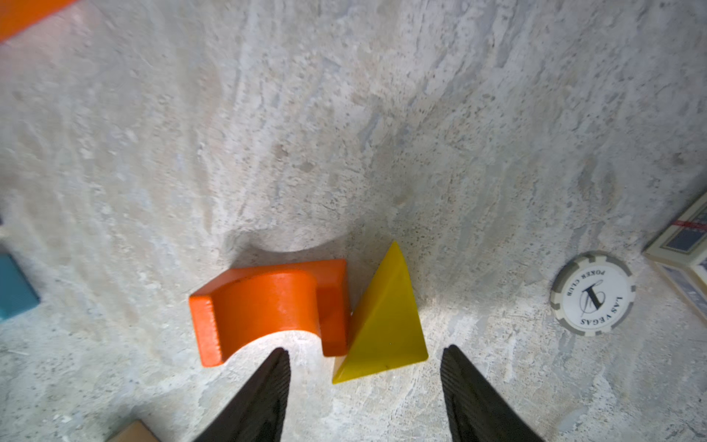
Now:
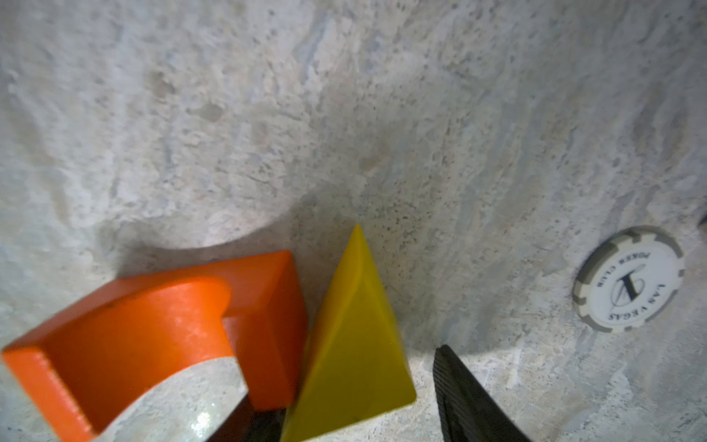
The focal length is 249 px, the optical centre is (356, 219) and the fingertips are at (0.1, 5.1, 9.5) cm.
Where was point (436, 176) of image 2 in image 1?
[444, 209]
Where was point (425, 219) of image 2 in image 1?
[436, 238]
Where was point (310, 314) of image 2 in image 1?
[353, 303]
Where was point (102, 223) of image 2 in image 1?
[229, 232]
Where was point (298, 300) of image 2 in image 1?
[348, 289]
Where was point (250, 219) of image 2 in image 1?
[321, 233]
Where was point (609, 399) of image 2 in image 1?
[595, 402]
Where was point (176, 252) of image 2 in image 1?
[271, 253]
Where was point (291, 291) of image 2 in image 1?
[346, 282]
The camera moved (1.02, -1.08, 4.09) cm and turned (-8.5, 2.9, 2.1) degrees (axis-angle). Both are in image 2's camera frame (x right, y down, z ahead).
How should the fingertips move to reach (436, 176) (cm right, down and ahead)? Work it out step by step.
Match in image 1: (444, 209)
Lens distortion: small
With the camera's turn undone = (444, 209) rotated by (8.5, -2.9, -2.1) degrees = (430, 169)
Shift in y = 169 - 176 = -7 px, too small to triangulate
Depth ≈ 7.9 cm
Right of the camera = (x - centre x) × depth / focal length = (436 - 356) × 7.9 / 249 = 2.5 cm
Down from the camera = (y - centre y) × depth / focal length = (176 - 219) × 7.9 / 249 = -1.4 cm
From the fingertips = (right, down, depth) - fingertips = (2.5, -1.4, 7.9) - (0.1, 5.1, 9.5) = (2.4, -6.5, -1.6) cm
If I closed now, would that point be between the fingertips? no
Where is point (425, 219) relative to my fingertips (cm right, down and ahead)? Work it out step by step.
Match in image 1: (436, 238)
Lens distortion: small
With the camera's turn undone = (436, 238) rotated by (8.5, -2.9, -2.1) degrees = (422, 198)
Shift in y = 198 - 219 = -21 px
Pixels from centre = 198 - 219 = -21 px
Depth = (focal length × move down - pixels from centre × move ahead) / shift = (249 × (-1.08) - (-21) × 4.09) / (-21) = (-268.92 - (-85.89)) / (-21) = -183.03 / (-21) = 8.7 cm
Right of the camera = (x - centre x) × depth / focal length = (425 - 356) × 8.7 / 249 = 2.4 cm
Down from the camera = (y - centre y) × depth / focal length = (219 - 219) × 8.7 / 249 = 0.0 cm
From the fingertips = (right, down, depth) - fingertips = (2.4, 0.0, 8.7) - (0.1, 5.1, 9.5) = (2.3, -5.1, -0.8) cm
If I closed now, would that point be between the fingertips? no
